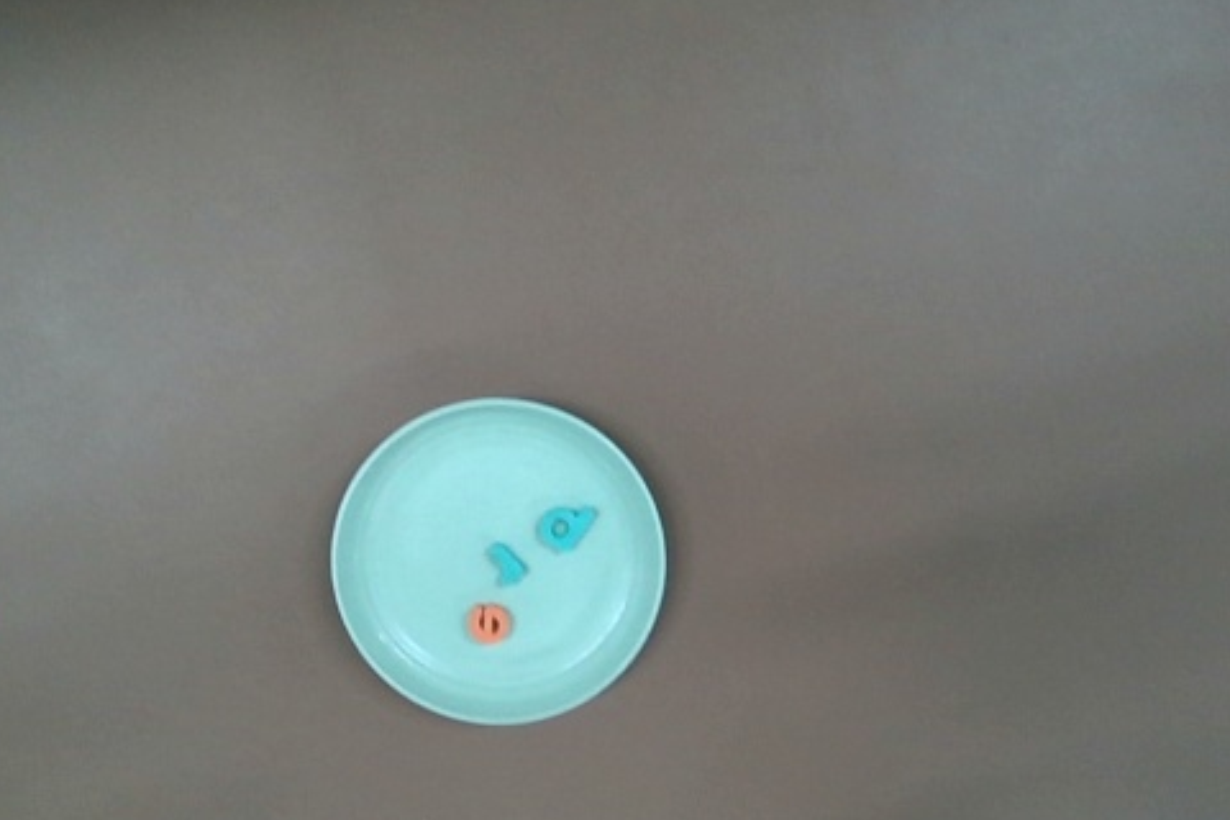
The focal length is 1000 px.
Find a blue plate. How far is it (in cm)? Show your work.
Location: (500, 506)
Endpoints: (331, 562), (664, 562)
Size in the image = 664 − 331 = 333 px
Actual size ≈ 19.9 cm
Depth = focal length × actual size ÷ size in the image = 1000 × 19.9 ÷ 333 = 59.8 cm
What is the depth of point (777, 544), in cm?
61.3
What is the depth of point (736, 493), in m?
0.607
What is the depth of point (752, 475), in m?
0.604
